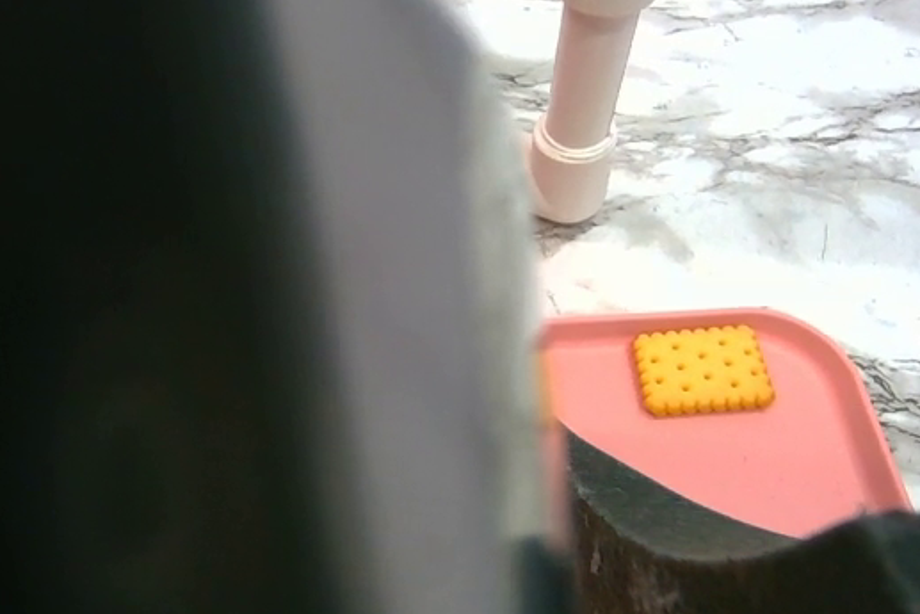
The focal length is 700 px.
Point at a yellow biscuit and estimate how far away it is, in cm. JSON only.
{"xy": [710, 369], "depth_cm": 26.2}
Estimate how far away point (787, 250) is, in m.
0.298
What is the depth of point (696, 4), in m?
0.390
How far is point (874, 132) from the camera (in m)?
0.328
